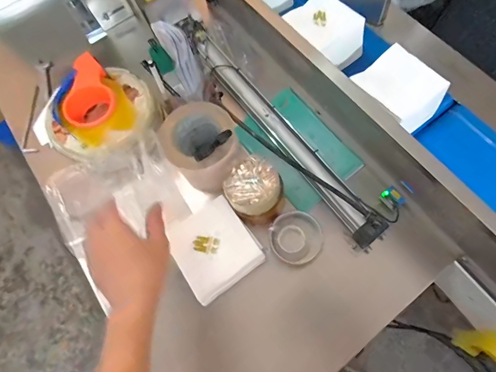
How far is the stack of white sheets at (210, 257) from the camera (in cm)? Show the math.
Edge pixels: (187, 217), (236, 282)
Physical size ≈ 12.7 cm
Apparent size = √((236 − 187)² + (282 − 217)²) = 81 px
Focal length ≈ 340 px
Depth = focal length × physical size / apparent size = 340 × 12.7 / 81 = 53.3 cm
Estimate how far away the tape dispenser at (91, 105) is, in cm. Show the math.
Edge pixels: (74, 61), (134, 125)
Physical size ≈ 14.8 cm
Apparent size = √((134 − 74)² + (125 − 61)²) = 88 px
Depth = focal length × physical size / apparent size = 340 × 14.8 / 88 = 57.2 cm
